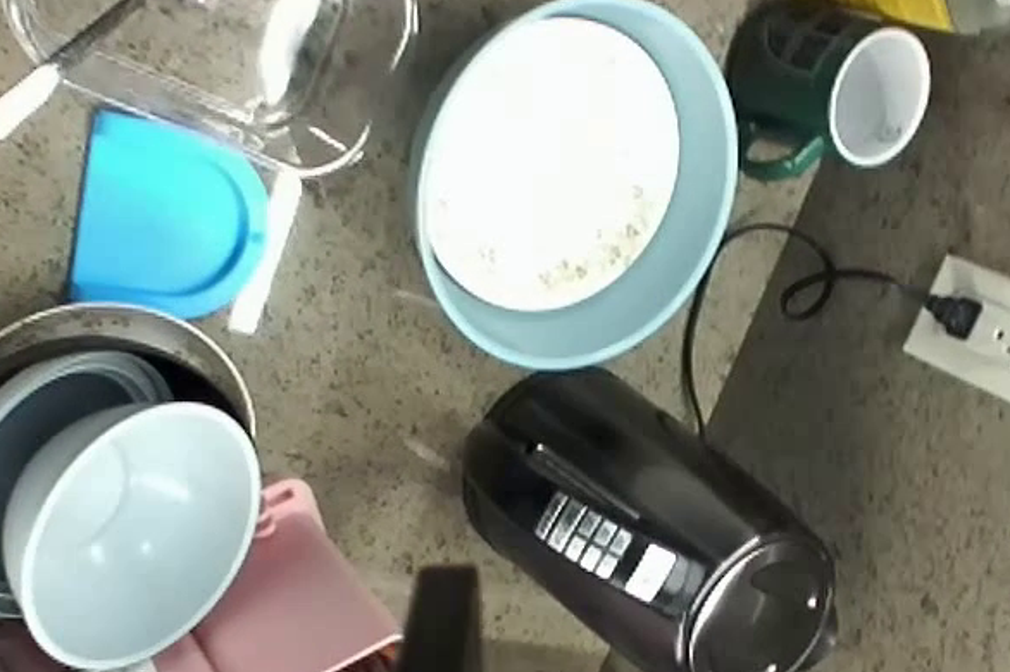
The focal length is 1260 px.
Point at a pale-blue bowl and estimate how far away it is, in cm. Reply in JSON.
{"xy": [567, 338], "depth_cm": 79.2}
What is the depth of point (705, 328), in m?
0.95
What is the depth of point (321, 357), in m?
0.79
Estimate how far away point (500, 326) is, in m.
0.77
